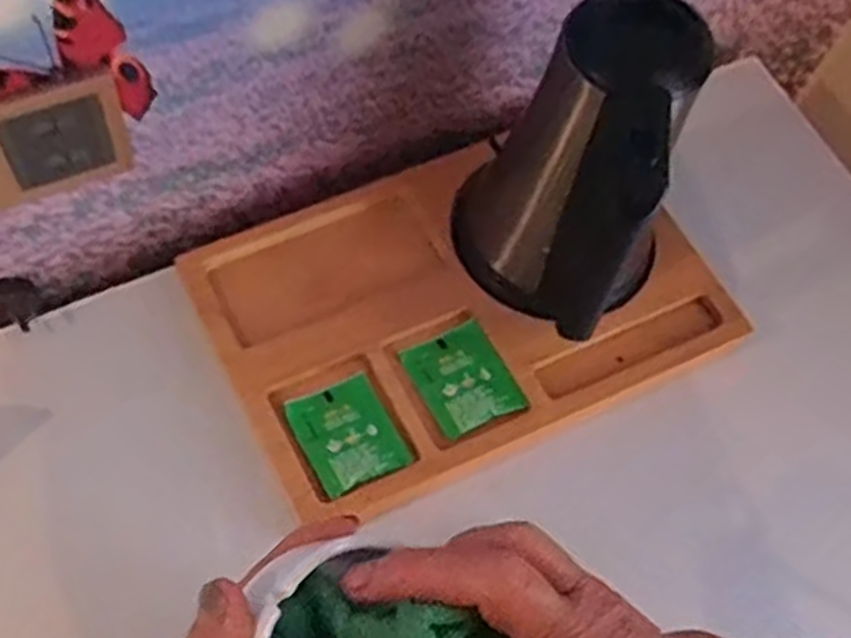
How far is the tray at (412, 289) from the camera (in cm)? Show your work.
Opposite edges: (248, 423), (674, 219)
Real size ≈ 33.6 cm
Apparent size = √((674 − 248)² + (423 − 219)²) = 472 px
Focal length ≈ 880 px
Distance = focal length × real size ÷ apparent size = 880 × 33.6 ÷ 472 = 62.6 cm
